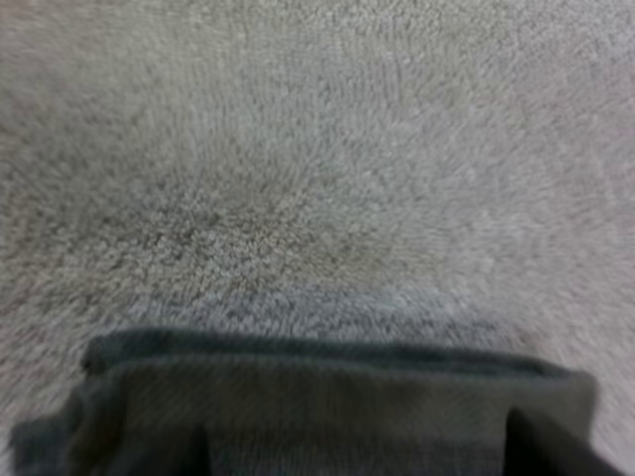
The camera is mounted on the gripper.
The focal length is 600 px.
> How far off is point x=596, y=159 from point x=1, y=147, in centimetres? Reply in plain English.
It's about 16.3 cm.
> Tell me the distance between the camera and point x=616, y=67. (in centimetres) Reply in plain English.
Its depth is about 18.1 cm.
> Is point x=592, y=115 less than 8 cm away from where the picture was taken? Yes or no?
No
> How far back from point x=1, y=147 is point x=596, y=159 along the optical axis, in centimetres? Reply in plain English.
It's 3.1 cm deeper.
> Work out how far point x=599, y=162 is from the camera's viewpoint. (in centimetres) Reply in plain English.
It's about 18.1 cm away.
> Not the pixel distance, the real one: how far is point x=599, y=162 from point x=616, y=67, in centimetres? Reply in plain English.
About 2.9 cm apart.
